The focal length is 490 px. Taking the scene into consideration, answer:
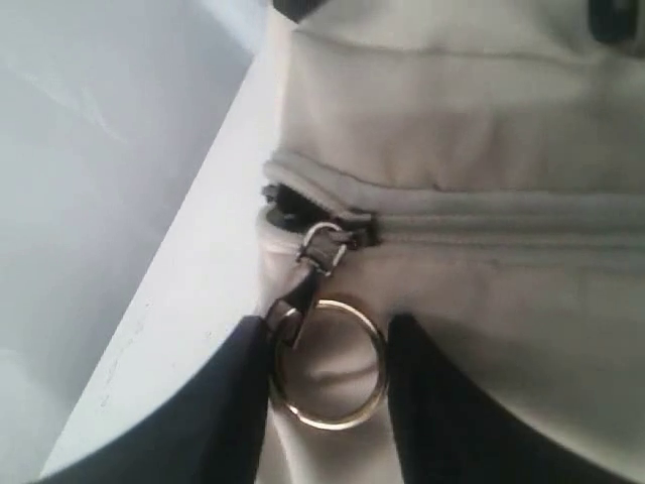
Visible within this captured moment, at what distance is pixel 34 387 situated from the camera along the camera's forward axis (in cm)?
49.8

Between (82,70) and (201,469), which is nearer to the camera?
(201,469)

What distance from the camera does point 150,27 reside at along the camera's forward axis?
603 mm

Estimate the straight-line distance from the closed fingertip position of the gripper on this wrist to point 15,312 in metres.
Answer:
0.466

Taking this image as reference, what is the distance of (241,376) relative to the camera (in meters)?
0.083

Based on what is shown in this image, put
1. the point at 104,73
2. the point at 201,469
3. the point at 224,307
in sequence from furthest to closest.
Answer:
the point at 104,73 → the point at 224,307 → the point at 201,469

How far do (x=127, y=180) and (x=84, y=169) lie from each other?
5.4 cm

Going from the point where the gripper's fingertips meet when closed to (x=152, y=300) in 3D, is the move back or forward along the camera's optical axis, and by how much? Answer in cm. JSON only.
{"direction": "forward", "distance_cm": 37.1}

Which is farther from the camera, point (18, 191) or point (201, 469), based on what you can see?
point (18, 191)

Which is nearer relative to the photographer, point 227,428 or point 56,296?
point 227,428

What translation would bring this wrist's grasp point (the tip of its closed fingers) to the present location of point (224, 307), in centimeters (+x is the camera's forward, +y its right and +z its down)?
(30.2, -8.4, 4.2)

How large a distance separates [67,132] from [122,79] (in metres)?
0.096

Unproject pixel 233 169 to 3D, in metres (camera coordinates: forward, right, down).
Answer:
(0.524, -0.093, -0.053)

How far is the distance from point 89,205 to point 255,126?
198mm

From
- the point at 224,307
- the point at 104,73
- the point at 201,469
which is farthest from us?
the point at 104,73

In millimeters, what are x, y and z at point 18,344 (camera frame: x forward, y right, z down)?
(482, -291, 120)

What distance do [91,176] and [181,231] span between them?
118mm

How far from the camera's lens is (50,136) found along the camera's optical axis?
501 mm

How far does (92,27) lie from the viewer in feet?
1.764

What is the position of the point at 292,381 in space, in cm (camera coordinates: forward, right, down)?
(8.6, -0.5, 2.8)

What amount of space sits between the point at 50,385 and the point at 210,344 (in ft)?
0.727

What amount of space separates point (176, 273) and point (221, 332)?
0.108 metres

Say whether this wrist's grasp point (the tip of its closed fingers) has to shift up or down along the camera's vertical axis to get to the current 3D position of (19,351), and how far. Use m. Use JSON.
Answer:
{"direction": "down", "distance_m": 0.095}

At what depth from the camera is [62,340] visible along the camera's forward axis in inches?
20.43

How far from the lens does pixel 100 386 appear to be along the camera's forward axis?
1.556ft

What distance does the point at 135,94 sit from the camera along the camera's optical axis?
0.584 meters

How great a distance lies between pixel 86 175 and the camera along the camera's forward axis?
534 mm
